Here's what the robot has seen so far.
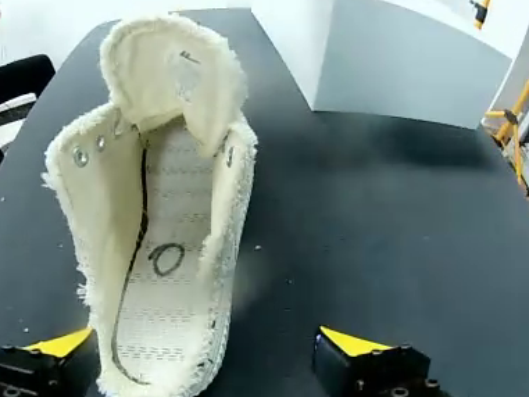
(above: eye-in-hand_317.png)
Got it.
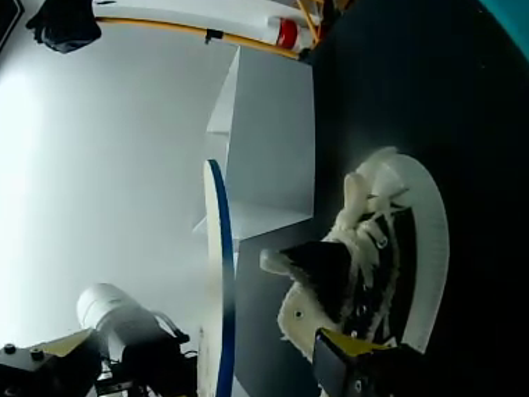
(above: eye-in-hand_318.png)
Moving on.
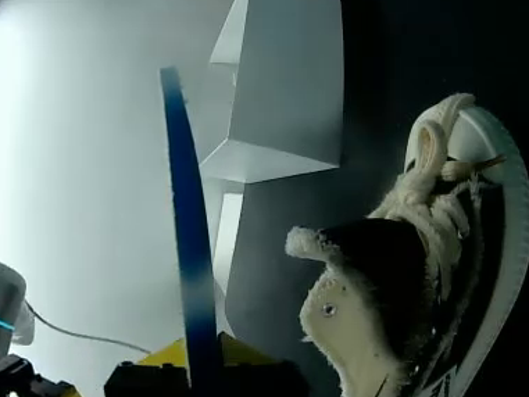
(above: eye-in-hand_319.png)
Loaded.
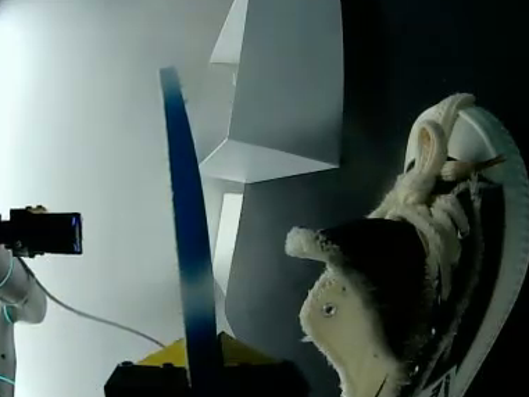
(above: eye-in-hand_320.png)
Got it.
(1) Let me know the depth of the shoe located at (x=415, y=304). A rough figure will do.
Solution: approx. 10 cm
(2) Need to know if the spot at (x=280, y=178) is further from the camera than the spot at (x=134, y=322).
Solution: no
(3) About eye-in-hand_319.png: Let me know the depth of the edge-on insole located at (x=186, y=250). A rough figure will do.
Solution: approx. 8 cm
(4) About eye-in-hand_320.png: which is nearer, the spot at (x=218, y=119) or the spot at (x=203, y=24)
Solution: the spot at (x=218, y=119)
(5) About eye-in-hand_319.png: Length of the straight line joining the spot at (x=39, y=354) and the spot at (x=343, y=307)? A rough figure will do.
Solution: approx. 195 cm
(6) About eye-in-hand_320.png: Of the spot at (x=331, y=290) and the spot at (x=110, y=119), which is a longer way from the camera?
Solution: the spot at (x=110, y=119)
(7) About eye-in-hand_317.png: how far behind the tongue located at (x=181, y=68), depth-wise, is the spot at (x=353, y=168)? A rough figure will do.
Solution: approx. 11 cm
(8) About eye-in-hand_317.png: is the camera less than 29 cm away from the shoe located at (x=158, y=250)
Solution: yes
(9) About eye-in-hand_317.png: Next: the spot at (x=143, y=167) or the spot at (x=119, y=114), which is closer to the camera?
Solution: the spot at (x=119, y=114)
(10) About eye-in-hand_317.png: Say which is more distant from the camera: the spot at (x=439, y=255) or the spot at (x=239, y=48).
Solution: the spot at (x=239, y=48)
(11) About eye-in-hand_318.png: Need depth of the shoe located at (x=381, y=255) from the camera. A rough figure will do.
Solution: approx. 20 cm
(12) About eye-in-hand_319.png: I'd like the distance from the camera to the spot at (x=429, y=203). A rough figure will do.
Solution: approx. 13 cm
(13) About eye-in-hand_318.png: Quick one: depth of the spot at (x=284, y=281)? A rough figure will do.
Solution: approx. 49 cm
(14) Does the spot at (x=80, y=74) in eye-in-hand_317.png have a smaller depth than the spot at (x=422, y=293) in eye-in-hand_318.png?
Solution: no
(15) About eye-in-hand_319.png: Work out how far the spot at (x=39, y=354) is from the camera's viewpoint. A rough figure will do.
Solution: approx. 120 cm
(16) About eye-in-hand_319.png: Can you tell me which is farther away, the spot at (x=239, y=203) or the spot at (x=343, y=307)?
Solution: the spot at (x=239, y=203)
